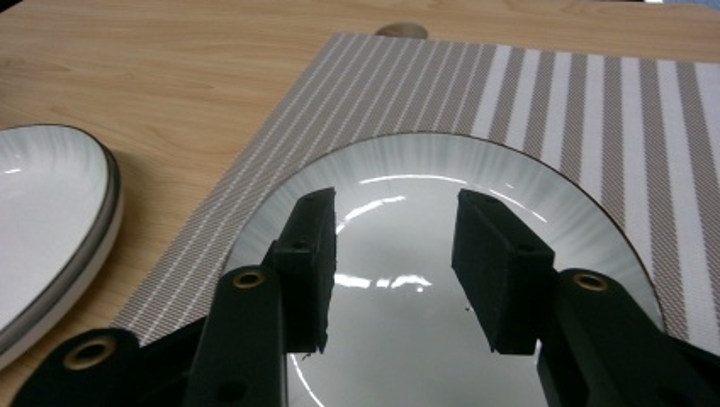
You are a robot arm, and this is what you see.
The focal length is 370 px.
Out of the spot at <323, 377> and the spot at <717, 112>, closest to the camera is the spot at <323, 377>.
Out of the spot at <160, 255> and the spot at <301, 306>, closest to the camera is the spot at <301, 306>.
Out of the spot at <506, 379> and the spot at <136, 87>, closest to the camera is the spot at <506, 379>.
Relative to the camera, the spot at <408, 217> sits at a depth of 20.3 cm.
